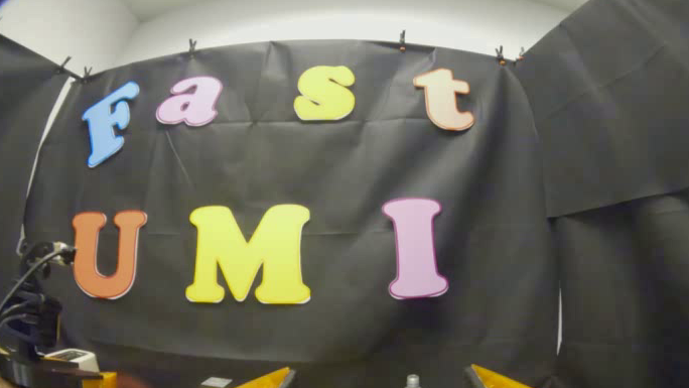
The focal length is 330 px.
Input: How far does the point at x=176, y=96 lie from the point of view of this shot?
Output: Around 990 millimeters
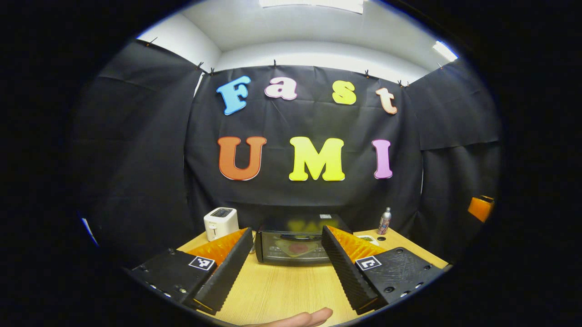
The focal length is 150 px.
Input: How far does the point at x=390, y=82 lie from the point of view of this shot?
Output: Around 815 millimeters
